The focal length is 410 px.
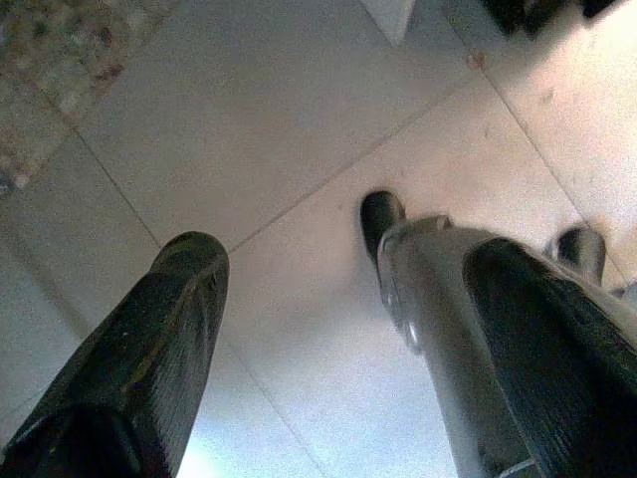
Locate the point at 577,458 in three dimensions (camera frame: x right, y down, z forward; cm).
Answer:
(4.1, 3.5, 6.4)

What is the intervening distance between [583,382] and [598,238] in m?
0.637

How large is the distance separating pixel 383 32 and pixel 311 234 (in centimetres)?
31.5

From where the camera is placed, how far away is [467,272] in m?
0.106

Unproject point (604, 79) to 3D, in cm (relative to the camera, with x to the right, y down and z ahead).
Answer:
(40.4, -22.6, 58.0)

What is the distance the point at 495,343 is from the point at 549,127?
23.99 inches

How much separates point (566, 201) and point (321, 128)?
0.378 m

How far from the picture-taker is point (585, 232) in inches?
23.18

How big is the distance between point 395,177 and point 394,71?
0.510ft

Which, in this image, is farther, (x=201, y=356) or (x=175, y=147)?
(x=175, y=147)

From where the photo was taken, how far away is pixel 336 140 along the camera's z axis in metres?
0.621

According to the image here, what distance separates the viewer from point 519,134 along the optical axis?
596mm

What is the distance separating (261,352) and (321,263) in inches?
7.09

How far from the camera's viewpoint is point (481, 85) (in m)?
0.593

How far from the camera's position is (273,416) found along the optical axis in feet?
2.234

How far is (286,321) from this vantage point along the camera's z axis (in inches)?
25.83

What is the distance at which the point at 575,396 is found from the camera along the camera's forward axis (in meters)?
0.063

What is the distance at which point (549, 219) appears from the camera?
1.960 feet

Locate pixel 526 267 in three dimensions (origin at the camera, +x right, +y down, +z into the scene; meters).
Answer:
(0.041, 0.006, 0.081)

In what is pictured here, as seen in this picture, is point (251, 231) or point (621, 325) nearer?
point (621, 325)

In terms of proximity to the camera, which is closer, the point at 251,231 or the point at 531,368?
the point at 531,368
